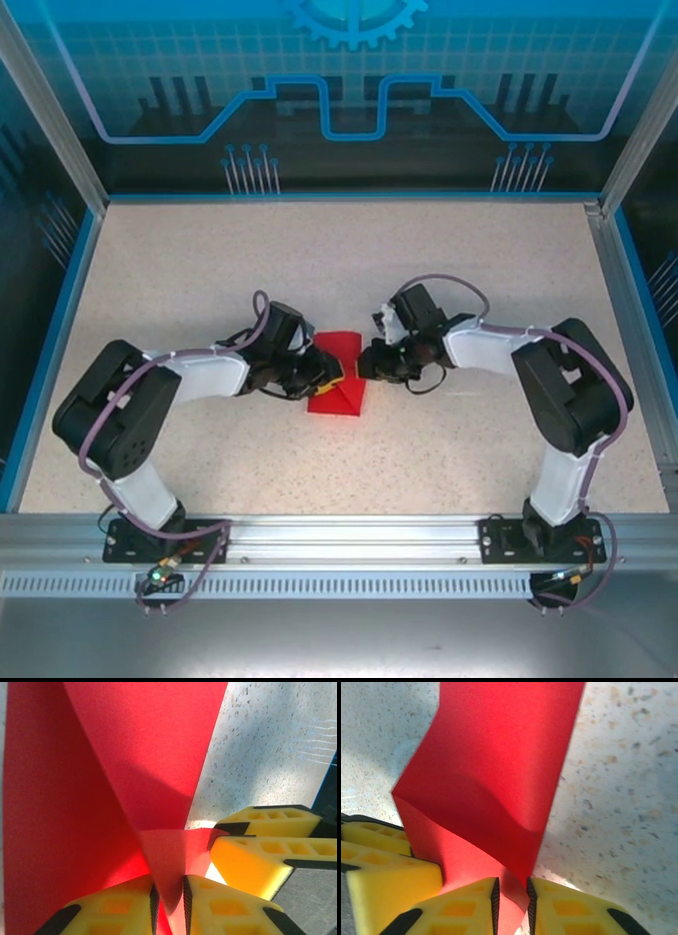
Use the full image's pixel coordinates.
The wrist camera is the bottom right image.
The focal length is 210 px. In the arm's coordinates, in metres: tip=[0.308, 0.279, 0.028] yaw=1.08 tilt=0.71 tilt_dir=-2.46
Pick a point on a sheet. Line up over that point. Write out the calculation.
Sheet: at (499, 761)
Spot straight below the gripper: (533, 872)
Offset right in the picture ≈ -0.014 m
Offset up in the picture ≈ 0.056 m
Picture right, in the arm's axes = (cos(yaw), sin(yaw)) = (cos(1.08), sin(1.08)) = (0.471, 0.882)
Picture up, in the arm's axes = (-sin(yaw), cos(yaw)) = (-0.882, 0.471)
Move = offset right * picture right + offset up * picture up = -0.014 * (0.471, 0.882) + 0.056 * (-0.882, 0.471) = (-0.056, 0.014) m
New position = tip + move = (0.308, 0.279) + (-0.056, 0.014) = (0.252, 0.293) m
Distance to move = sqrt((-0.056)^2 + 0.014^2) = 0.058 m
Lined up before moving (within 0.02 m)? 0.058 >= 0.02, so no
